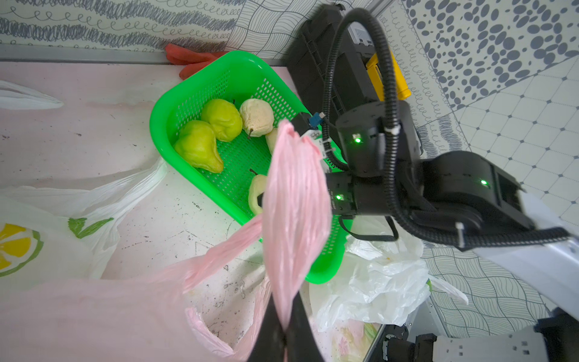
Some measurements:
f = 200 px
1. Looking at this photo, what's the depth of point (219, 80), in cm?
Approximately 35.4 centimetres.
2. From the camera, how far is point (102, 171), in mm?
It's roughly 285 millimetres from the lens.
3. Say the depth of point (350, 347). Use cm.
Maybe 44.9 centimetres.
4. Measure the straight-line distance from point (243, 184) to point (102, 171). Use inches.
Roughly 8.3 inches.
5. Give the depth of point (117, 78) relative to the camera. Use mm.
Roughly 328 millimetres from the viewpoint.
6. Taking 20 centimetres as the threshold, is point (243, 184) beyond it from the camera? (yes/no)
yes
